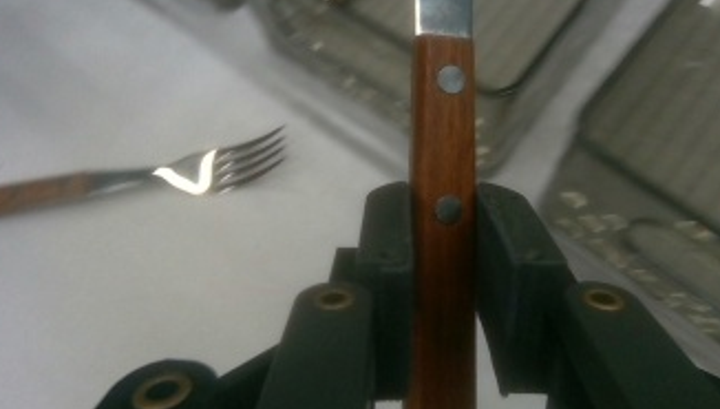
Pick the farther one: the surface at (570,82) or the surface at (672,222).
1: the surface at (570,82)
2: the surface at (672,222)
Answer: 1
If I drew a straight line from the surface at (570,82) to the surface at (546,237), how long would it be?
1: 131.2 cm
2: 18.6 cm
3: 35.7 cm
4: 68.4 cm
Answer: 2
Straight-line distance, the surface at (672,222) to the surface at (100,82)?
1: 7.8 cm
2: 15.5 cm
3: 30.7 cm
Answer: 3
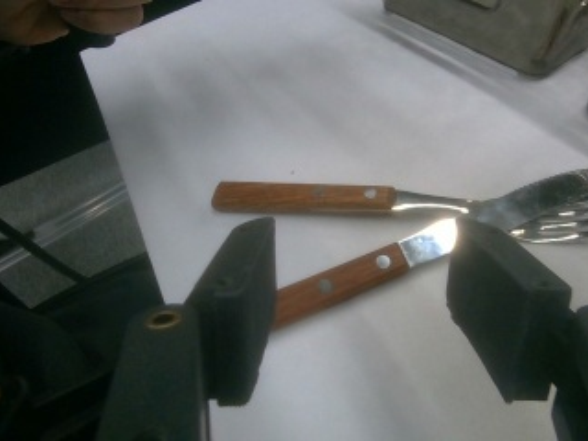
Pick the farther one: the surface at (236,337) or the surface at (434,291).
1: the surface at (434,291)
2: the surface at (236,337)
Answer: 1
If I drew a straight line from the surface at (434,291) to the surface at (375,248), how long would it be?
1: 3.3 cm
2: 6.6 cm
3: 13.1 cm
4: 26.0 cm
Answer: 1
Straight-line distance, the surface at (526,232) to the surface at (331,107)?
1: 9.8 cm
2: 14.1 cm
Answer: 2
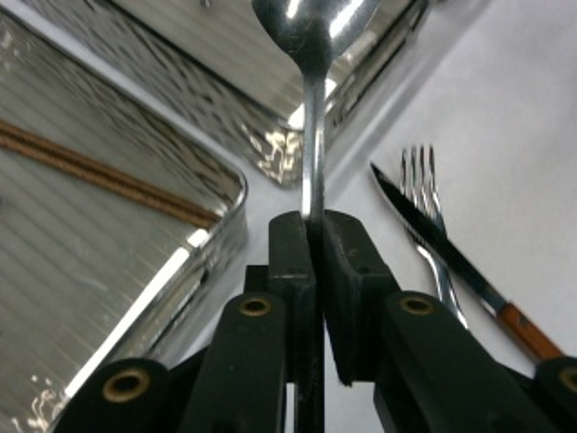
Pick the farther one: the surface at (311,125) or the surface at (69,136).
1: the surface at (69,136)
2: the surface at (311,125)
Answer: 1
If I drew a straight line from the surface at (311,125) to the surface at (69,136), how long would it be?
1: 13.5 cm
2: 20.2 cm
Answer: 2
Straight-line distance, the surface at (363,197) to the surface at (357,401)?
1: 11.2 cm
2: 6.1 cm
Answer: 1
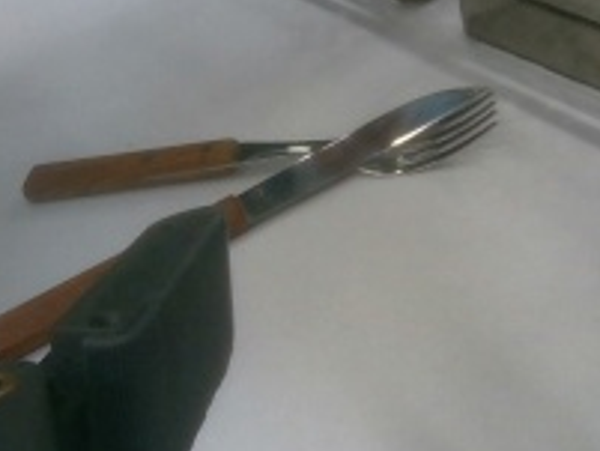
Pick the farther one: the surface at (73,114) or the surface at (386,371).
1: the surface at (386,371)
2: the surface at (73,114)
Answer: 2
If I drew a straight line from the surface at (383,261) to the surface at (73,114), how long would it be?
1: 19.2 cm
2: 12.2 cm
Answer: 1
Straight-line distance, the surface at (261,58) to the surface at (386,371)?
1: 39.2 cm
2: 18.5 cm
Answer: 2
